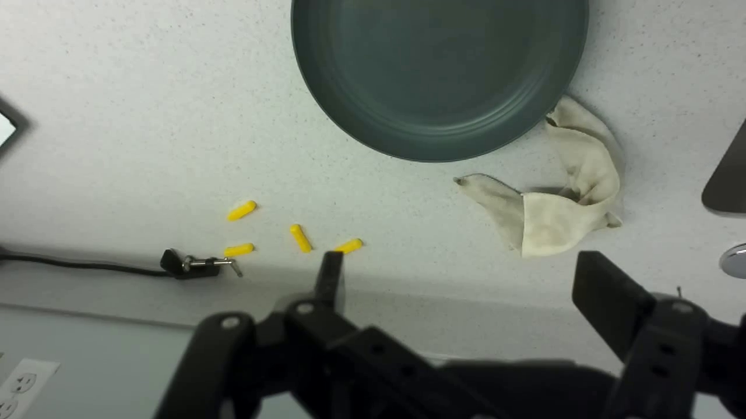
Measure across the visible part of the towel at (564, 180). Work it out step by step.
Actual size ≈ 18.0 cm
Edge pixels: (499, 231), (616, 142)
Size in the image = √((616 - 499)² + (231 - 142)²) = 147 px
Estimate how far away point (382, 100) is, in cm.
44.9
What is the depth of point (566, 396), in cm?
8.7
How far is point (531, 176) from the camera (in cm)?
50.2
